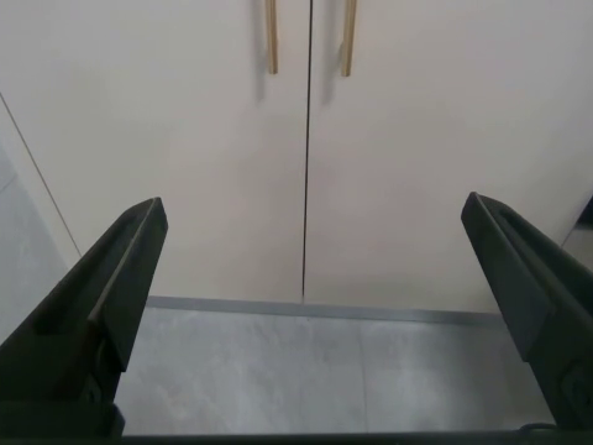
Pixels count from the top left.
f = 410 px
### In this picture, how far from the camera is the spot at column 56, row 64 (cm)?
48.5 centimetres

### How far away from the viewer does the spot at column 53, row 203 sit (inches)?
25.3 inches

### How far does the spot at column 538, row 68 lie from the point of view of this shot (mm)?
461 millimetres

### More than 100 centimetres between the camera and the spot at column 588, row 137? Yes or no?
no

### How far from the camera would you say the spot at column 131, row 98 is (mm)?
511 millimetres

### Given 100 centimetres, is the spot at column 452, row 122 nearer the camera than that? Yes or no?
yes

